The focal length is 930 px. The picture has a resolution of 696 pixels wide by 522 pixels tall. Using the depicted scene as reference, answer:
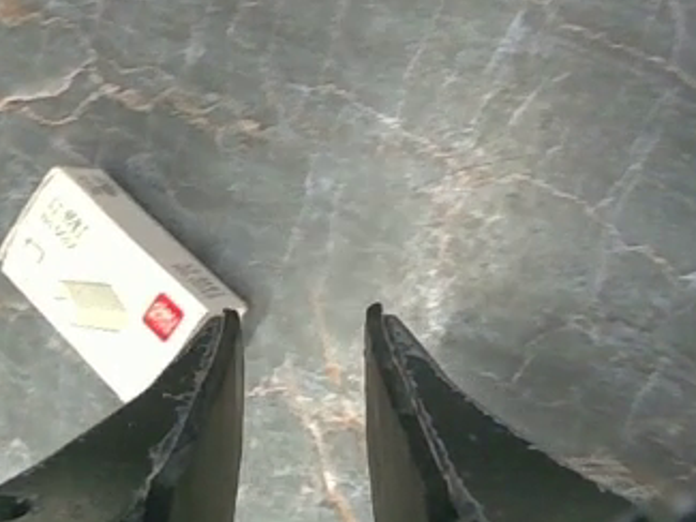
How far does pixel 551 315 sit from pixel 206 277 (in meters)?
0.076

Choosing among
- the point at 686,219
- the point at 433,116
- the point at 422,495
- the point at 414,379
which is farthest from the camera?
the point at 433,116

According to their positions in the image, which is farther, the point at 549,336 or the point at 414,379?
the point at 549,336

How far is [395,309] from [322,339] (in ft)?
0.059

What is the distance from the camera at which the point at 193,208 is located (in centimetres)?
21.5

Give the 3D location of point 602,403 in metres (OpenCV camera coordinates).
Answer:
(0.047, 0.026, 0.173)

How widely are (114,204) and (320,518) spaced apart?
0.084 metres

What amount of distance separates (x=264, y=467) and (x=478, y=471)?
12.5 cm

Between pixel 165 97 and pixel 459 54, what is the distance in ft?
0.241

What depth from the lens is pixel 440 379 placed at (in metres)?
0.115

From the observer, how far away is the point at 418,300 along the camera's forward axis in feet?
0.621

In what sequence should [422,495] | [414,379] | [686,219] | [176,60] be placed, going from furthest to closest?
[176,60]
[686,219]
[414,379]
[422,495]

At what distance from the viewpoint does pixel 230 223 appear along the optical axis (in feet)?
0.688

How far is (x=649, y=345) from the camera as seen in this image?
0.556 ft

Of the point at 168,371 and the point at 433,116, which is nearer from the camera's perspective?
the point at 168,371

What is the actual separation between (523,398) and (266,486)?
0.061m

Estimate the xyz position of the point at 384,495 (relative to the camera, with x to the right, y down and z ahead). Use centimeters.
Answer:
(0.4, 2.9, 11.6)

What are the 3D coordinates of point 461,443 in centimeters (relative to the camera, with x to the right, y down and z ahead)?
(1.1, 1.8, 9.3)

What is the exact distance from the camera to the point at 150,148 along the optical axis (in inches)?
8.69

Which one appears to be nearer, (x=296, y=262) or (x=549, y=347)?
(x=549, y=347)

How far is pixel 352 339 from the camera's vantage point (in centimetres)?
19.6

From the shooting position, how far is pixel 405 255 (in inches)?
7.51

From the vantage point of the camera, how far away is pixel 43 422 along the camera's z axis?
23.3cm
